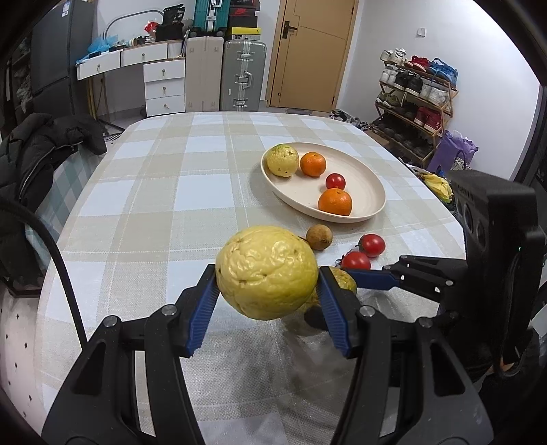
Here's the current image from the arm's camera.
> Calculate the distance from the point at 398,194 to the point at 348,86. (in millimeters)
2297 mm
> distance the checked-cloth worktop at 143,212 and the point at 126,229
(in millimeters)
38 mm
> What is the distance between the camera and the checked-cloth worktop at 143,212 (millimeters)?
264 mm
> Can you tell how far the point at 398,194 is from the camera (millimeters)?
398 mm
> Report the point-to-point distance between the point at 233,394 and the point at 346,314. (in millimeters)
140 mm
